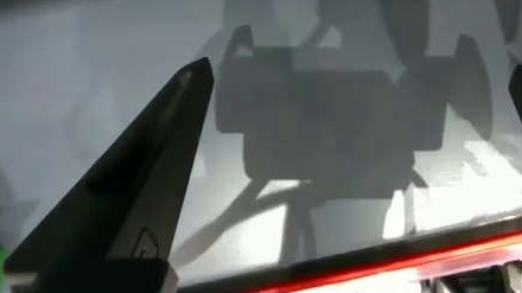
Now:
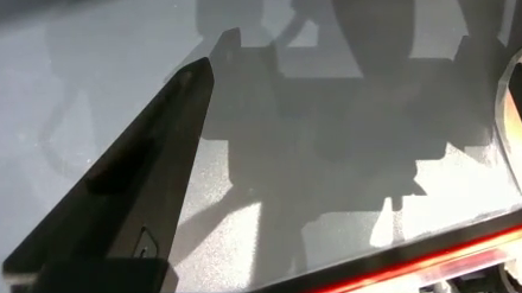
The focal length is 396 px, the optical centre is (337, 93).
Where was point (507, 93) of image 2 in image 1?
out of view
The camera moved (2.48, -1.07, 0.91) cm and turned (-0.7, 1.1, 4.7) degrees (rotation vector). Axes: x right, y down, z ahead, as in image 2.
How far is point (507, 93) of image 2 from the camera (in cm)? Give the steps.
Same point in image 1: out of view, so can't triangulate
Depth ≈ 16.2 cm
